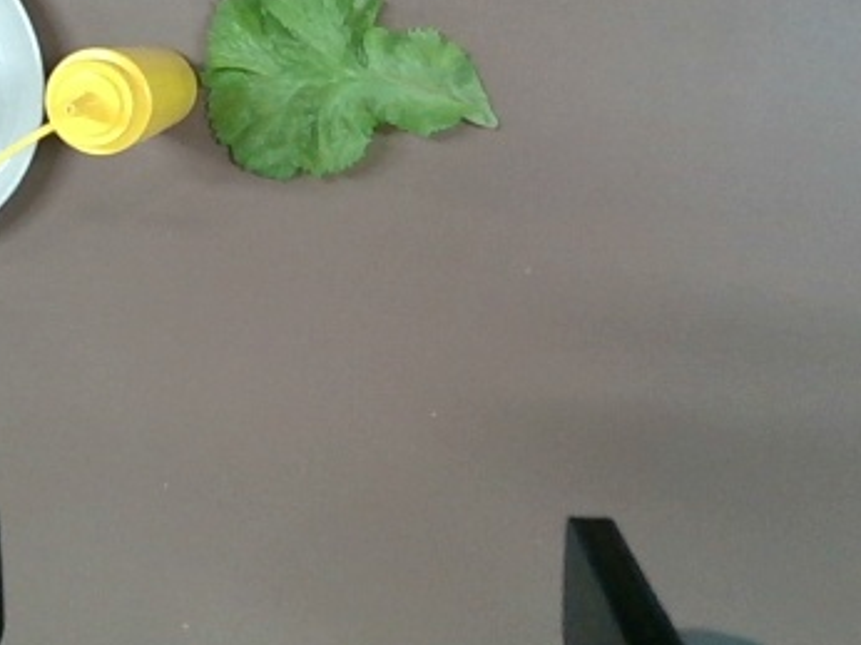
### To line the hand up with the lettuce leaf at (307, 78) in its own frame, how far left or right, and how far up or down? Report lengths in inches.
0.5 inches left, then 3.0 inches up.

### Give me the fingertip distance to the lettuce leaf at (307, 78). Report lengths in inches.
About 16.1 inches.

